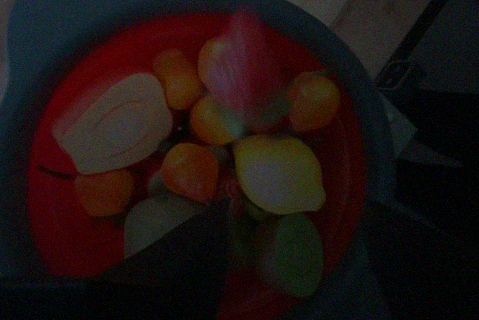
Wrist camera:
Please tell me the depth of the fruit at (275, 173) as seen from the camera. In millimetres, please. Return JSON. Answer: {"result_mm": 166}
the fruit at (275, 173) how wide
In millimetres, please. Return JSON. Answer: {"result_mm": 46}
